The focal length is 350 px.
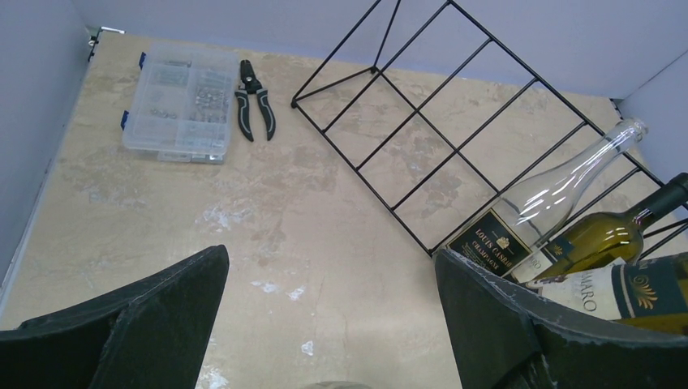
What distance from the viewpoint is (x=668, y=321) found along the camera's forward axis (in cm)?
26.4

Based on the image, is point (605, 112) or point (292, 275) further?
point (605, 112)

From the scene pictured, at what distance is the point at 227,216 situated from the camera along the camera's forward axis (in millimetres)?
494

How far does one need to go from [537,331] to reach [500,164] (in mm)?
653

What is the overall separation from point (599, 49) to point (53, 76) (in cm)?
100.4

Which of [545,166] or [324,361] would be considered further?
[545,166]

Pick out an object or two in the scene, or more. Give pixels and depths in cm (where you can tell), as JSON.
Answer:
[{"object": "green bottle", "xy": [608, 239], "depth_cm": 41.1}, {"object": "clear champagne bottle", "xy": [560, 190]}]

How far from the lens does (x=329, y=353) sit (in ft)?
1.453

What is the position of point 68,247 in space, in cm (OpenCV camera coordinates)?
(-34.6, 6.4, 42.8)

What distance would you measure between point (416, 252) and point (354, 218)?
0.108 meters

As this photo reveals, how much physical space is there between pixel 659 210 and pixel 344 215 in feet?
1.287

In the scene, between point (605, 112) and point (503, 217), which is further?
point (605, 112)

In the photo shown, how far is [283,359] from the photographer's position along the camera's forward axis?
428 mm

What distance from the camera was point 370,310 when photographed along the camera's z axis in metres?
0.480

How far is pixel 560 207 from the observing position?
43.2 cm

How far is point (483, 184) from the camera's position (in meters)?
0.634

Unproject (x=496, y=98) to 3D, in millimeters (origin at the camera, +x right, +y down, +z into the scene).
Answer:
(323, -212, 757)

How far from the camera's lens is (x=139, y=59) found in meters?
0.529
